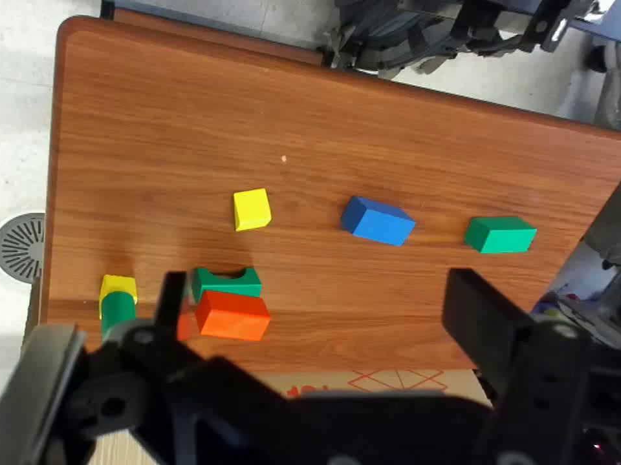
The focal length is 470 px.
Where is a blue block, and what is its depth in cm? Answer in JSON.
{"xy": [375, 221], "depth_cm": 45.0}
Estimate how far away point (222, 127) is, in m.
0.39
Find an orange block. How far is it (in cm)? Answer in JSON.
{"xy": [231, 315], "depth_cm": 42.9}
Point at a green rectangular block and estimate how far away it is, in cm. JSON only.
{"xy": [501, 234], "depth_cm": 50.8}
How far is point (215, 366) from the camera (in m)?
0.10
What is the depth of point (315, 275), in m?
0.50
